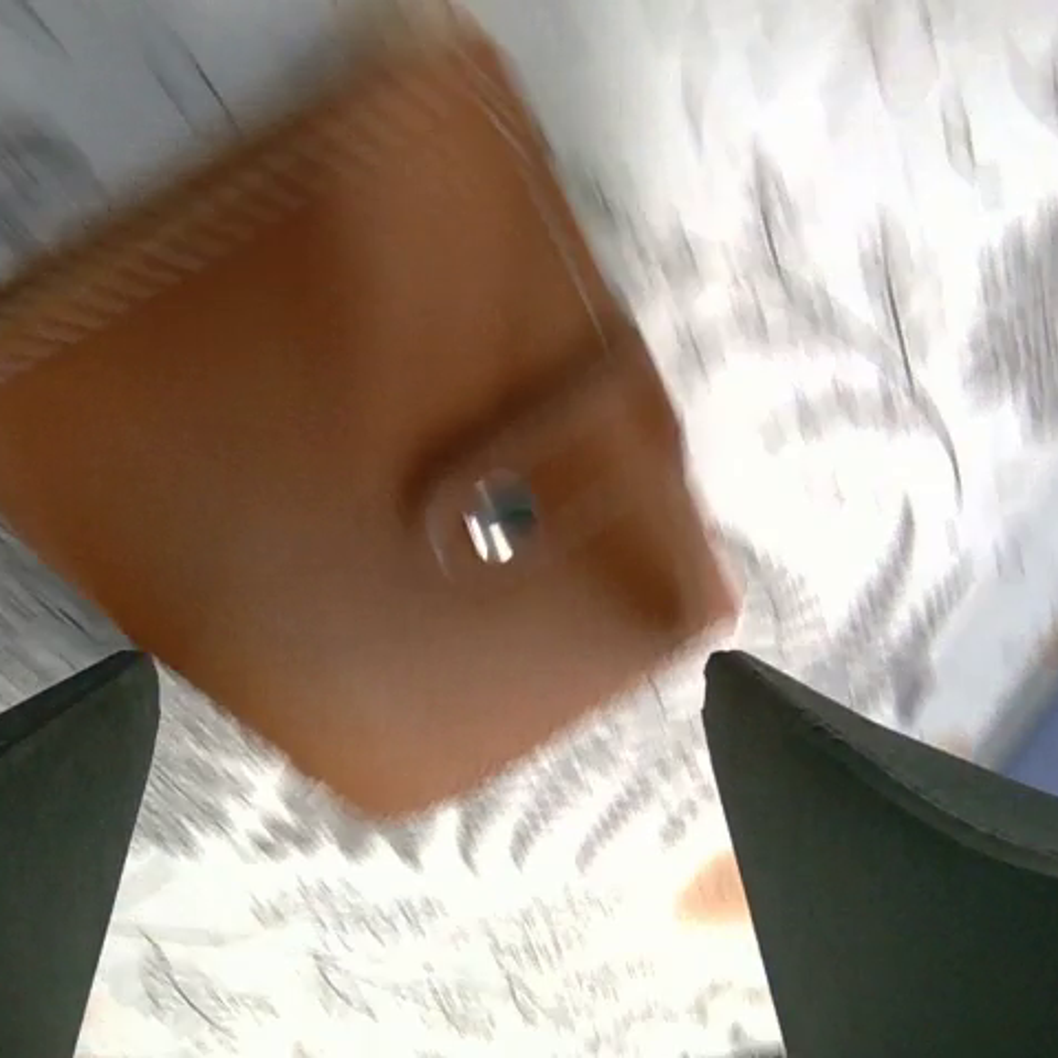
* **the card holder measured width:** 77 millimetres.
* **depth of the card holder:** 113 millimetres.
